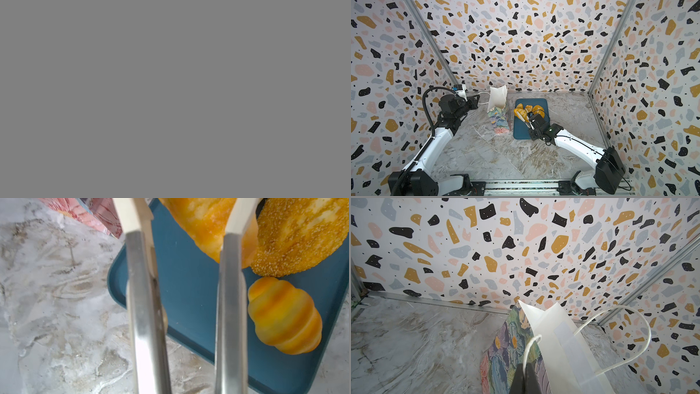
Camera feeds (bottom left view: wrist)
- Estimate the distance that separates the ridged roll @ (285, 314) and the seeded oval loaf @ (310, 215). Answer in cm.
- 10.3 centimetres
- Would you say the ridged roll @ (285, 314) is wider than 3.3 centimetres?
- yes
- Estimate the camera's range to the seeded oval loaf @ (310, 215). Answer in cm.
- 20.7 centimetres
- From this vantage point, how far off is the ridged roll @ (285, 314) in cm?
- 19.6 centimetres
